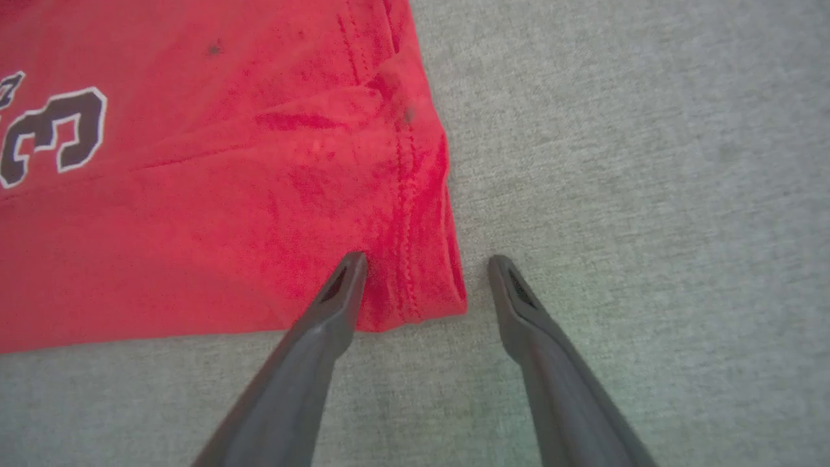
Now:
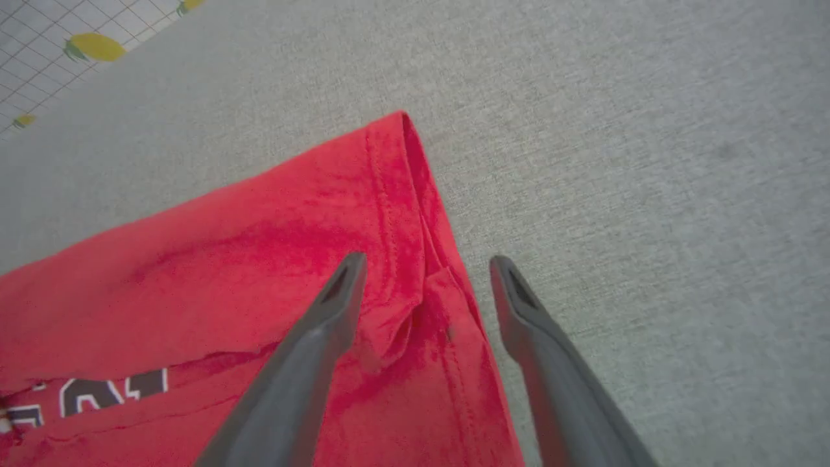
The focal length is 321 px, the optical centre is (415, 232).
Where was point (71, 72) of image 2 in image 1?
out of view
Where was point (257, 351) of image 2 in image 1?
hidden
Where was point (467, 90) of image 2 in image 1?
[557, 115]
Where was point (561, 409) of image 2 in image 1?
on the gripper
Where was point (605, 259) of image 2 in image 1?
[720, 407]
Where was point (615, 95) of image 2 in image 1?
[772, 166]
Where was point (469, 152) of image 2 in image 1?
[552, 217]
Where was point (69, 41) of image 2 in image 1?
out of view
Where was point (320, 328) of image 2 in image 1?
on the gripper
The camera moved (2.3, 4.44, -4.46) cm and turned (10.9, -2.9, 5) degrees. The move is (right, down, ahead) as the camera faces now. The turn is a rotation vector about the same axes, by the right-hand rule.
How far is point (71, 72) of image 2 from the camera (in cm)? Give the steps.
In image 1: out of view, so can't triangulate
Depth by eye ≈ 72.8 cm
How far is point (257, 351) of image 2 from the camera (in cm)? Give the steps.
In image 1: hidden, so can't triangulate
Depth by eye ≈ 13.9 cm
